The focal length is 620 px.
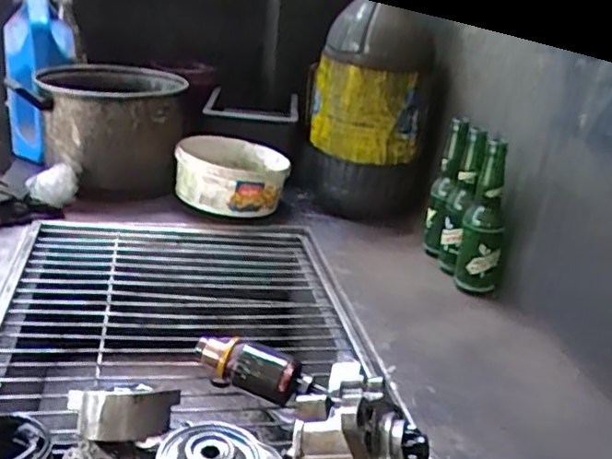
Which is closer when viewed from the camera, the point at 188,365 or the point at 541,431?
the point at 541,431

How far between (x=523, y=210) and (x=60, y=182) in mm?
724

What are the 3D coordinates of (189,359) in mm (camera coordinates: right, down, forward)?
(-129, 145, 687)

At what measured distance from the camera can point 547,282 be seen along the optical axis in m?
0.817

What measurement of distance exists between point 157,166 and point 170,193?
51 millimetres

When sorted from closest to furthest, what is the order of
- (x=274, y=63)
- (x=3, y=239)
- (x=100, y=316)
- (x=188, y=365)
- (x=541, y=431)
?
(x=541, y=431) → (x=188, y=365) → (x=100, y=316) → (x=3, y=239) → (x=274, y=63)

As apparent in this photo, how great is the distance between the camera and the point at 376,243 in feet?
3.468

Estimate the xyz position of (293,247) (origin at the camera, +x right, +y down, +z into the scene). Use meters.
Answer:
(-0.020, 0.030, 1.018)

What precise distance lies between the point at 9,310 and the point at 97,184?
346 millimetres

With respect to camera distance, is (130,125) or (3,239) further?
(130,125)

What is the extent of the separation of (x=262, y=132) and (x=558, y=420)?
74.8 centimetres

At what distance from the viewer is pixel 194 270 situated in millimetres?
933

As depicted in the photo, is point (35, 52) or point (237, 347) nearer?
point (237, 347)

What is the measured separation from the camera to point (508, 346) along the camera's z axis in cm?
75.8

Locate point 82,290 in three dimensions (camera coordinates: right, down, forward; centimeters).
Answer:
(-29.5, 8.1, 82.2)

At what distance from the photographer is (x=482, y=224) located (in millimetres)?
836

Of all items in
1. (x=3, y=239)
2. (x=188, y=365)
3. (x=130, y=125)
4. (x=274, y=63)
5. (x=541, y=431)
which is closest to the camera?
(x=541, y=431)

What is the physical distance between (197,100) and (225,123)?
113mm

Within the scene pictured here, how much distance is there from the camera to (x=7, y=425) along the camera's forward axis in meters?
0.485

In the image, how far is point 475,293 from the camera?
869 millimetres

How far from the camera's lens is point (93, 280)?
84.4 cm

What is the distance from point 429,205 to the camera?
3.170 ft

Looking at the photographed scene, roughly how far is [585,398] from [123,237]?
2.261ft
